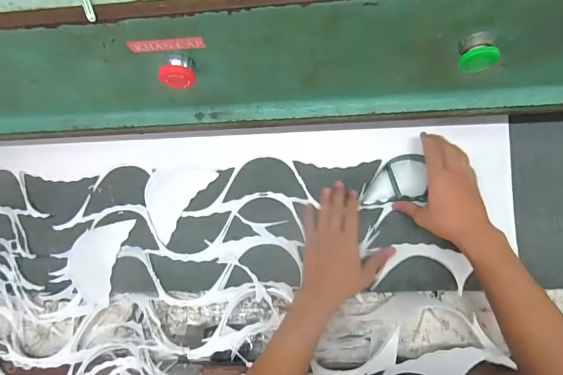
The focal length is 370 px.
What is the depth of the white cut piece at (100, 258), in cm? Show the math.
Endpoints: (122, 221), (93, 307)
Actual size ≈ 14.7 cm
Apparent size = sqrt((122 - 93)^2 + (307 - 221)^2) = 91 px
Depth = focal length * actual size / apparent size = 370 * 14.7 / 91 = 59.8 cm
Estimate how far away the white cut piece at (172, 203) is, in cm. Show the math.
Endpoints: (215, 170), (161, 242)
Actual size ≈ 14.8 cm
Apparent size = sqrt((215 - 161)^2 + (242 - 170)^2) = 90 px
Depth = focal length * actual size / apparent size = 370 * 14.8 / 90 = 60.8 cm
